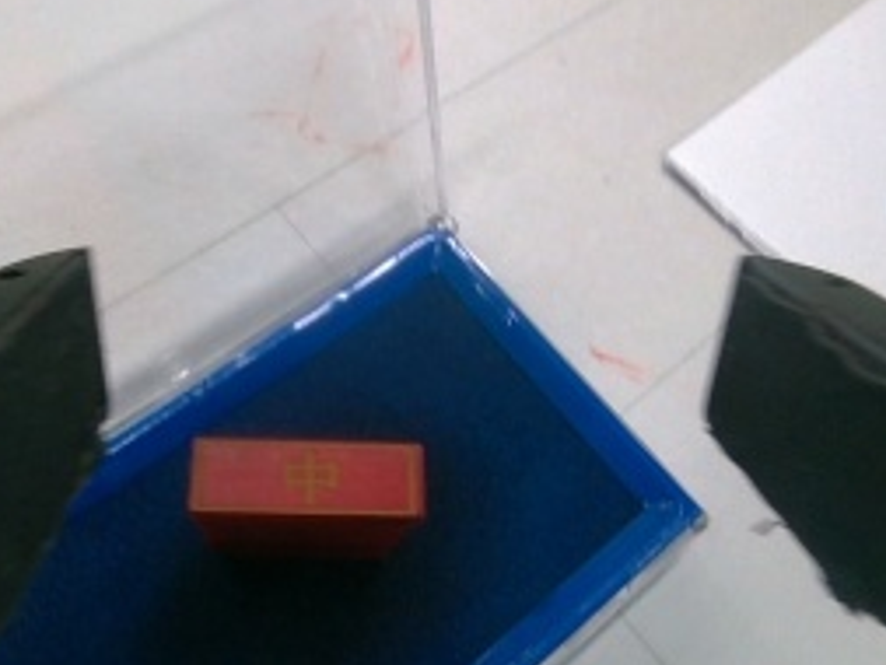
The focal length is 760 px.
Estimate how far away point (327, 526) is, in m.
0.117
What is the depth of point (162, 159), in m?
0.190
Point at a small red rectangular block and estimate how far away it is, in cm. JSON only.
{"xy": [292, 495], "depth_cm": 11.0}
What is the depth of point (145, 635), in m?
0.135
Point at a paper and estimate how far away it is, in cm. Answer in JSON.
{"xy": [884, 169], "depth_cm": 20.7}
